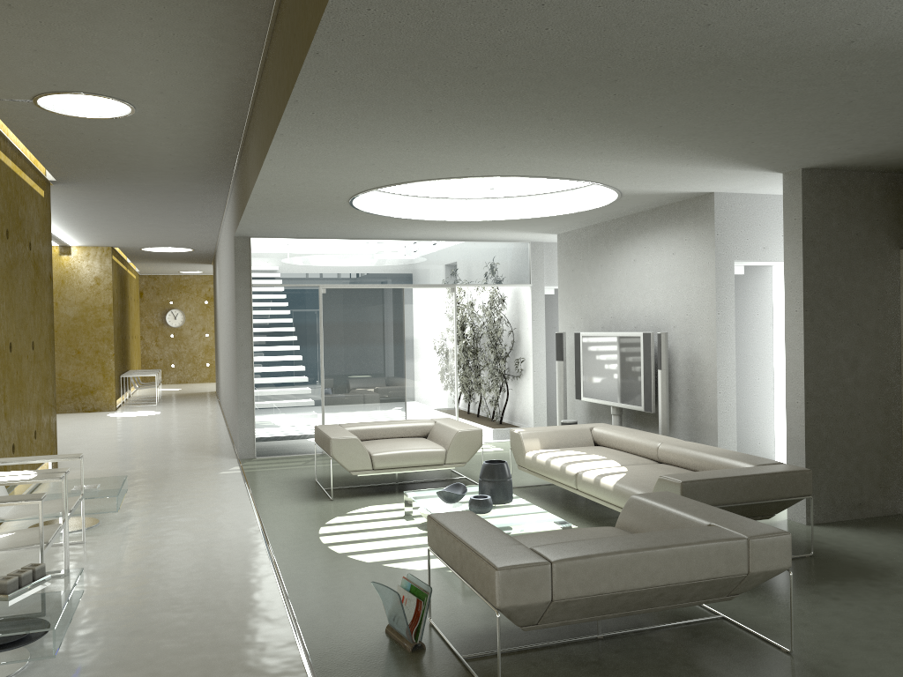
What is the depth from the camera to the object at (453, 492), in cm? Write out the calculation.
Edge pixels: (441, 499), (466, 486)
Real size across the view ≈ 21.9 cm
Size in the image = √((466 - 441)² + (499 - 486)²) = 28 px
Focal length ≈ 780 px
Distance from the camera = focal length · real size / size in the image = 780 · 21.9 / 28 = 610.1 cm
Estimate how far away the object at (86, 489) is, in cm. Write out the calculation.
Edge pixels: (70, 490), (99, 489)
Real size across the view ≈ 23.3 cm
Size in the image = √((99 - 70)² + (490 - 489)²) = 29 px
Distance from the camera = focal length · real size / size in the image = 780 · 23.3 / 29 = 626.7 cm
